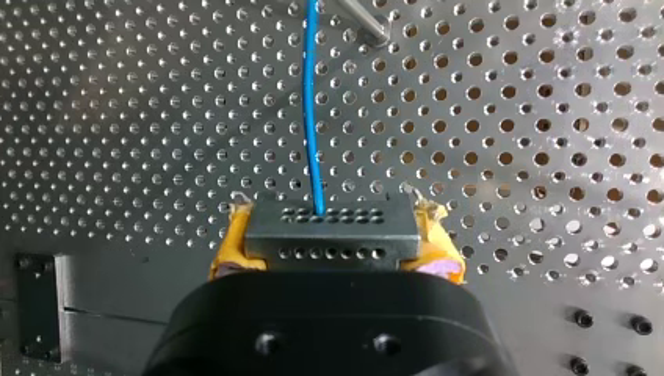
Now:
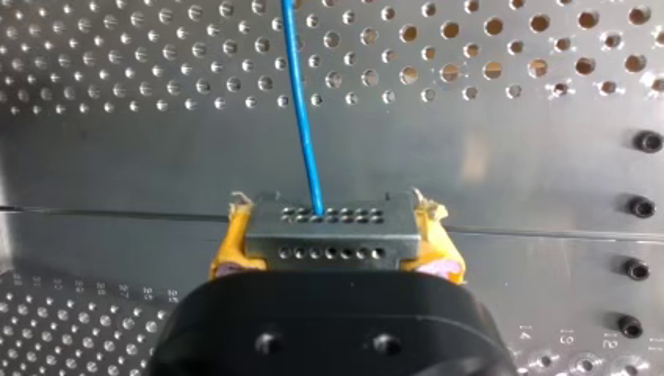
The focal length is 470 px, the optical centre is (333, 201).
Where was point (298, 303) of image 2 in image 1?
on the gripper
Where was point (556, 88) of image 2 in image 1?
[516, 271]
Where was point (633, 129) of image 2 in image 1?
[573, 309]
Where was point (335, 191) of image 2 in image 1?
hidden
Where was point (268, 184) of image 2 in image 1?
hidden
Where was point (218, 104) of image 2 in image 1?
hidden
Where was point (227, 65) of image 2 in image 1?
hidden
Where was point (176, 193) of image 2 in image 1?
hidden
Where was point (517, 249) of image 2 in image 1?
out of view
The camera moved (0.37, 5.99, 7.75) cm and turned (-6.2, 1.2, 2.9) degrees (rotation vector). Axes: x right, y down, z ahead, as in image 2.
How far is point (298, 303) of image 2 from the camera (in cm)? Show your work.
Same point in image 1: it moves with the camera, so can't triangulate
Depth ≈ 8.2 cm
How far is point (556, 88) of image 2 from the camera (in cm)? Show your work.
Same point in image 1: (516, 271)
Lens distortion: small
Corrected for the turn = (516, 271) rotated by (6.2, -1.2, -2.9) degrees = (505, 210)
Shift in y = 210 - 88 = 122 px
Pixels from centre = 210 - 201 = 9 px
Depth = (focal length × move down - pixels from centre × move ahead) / shift = (470 × 5.99 - 9 × 7.75) / 122 = (2815.3 - 69.75) / 122 = 2745.55 / 122 = 22.5 cm
